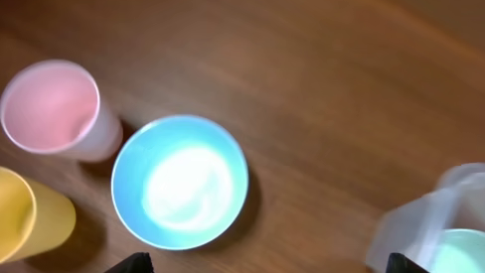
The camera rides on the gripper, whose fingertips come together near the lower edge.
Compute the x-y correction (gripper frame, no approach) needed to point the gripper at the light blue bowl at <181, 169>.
9.4 cm to the left; 8.9 cm down
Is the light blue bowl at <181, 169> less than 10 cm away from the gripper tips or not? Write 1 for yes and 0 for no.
0
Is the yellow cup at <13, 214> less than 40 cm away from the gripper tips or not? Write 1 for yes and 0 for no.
1
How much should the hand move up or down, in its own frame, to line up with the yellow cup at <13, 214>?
11.4 cm down
